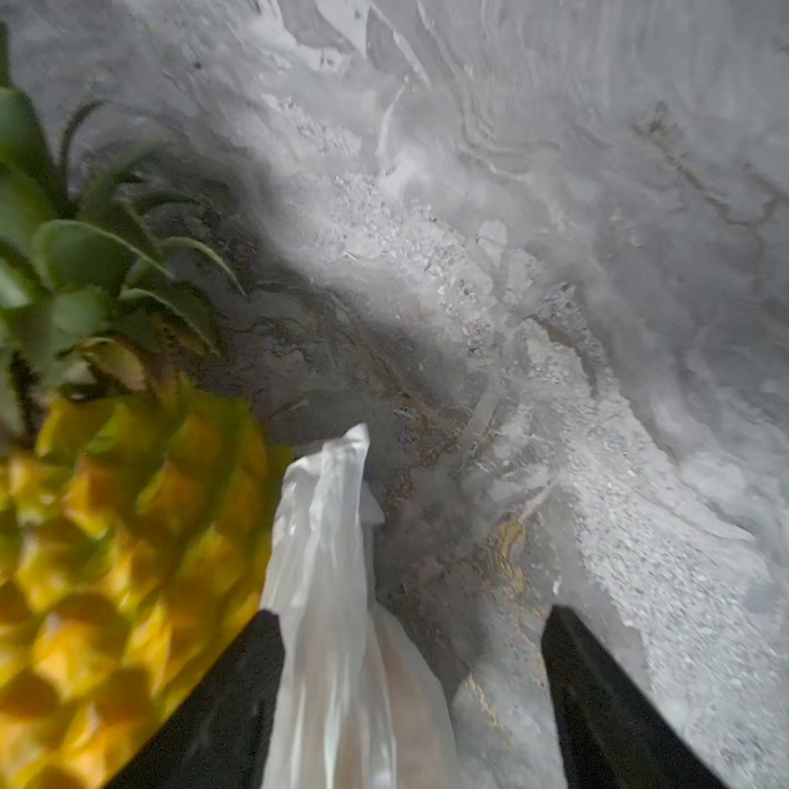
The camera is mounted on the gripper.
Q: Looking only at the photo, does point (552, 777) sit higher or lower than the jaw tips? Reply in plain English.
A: Point (552, 777) is lower in the photo.
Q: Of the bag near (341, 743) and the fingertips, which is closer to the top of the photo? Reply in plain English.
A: The fingertips are closer to the top edge than the bag near (341, 743).
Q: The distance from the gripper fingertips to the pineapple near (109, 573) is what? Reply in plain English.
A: The Euclidean distance from the gripper fingertips to the pineapple near (109, 573) is 78 millimetres.
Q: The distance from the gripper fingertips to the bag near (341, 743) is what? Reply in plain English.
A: The Euclidean distance from the gripper fingertips to the bag near (341, 743) is 40 millimetres.
